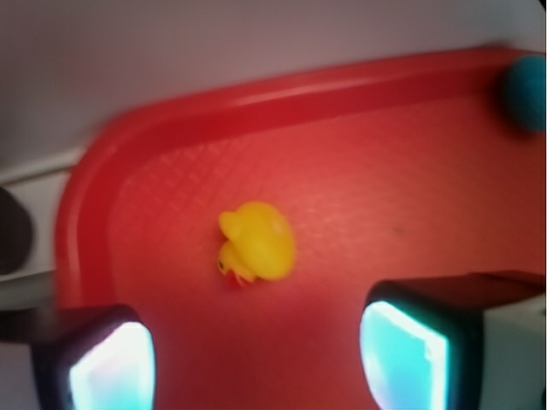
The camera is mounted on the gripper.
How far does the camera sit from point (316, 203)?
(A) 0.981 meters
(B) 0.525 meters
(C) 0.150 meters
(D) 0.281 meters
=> C
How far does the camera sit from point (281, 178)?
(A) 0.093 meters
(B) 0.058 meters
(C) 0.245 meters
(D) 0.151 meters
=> D
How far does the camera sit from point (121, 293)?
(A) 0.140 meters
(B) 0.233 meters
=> A
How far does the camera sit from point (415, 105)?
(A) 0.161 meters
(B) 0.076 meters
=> A
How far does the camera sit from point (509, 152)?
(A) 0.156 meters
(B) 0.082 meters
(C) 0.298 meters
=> A
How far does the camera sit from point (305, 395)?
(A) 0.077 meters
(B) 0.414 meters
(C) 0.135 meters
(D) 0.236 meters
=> C
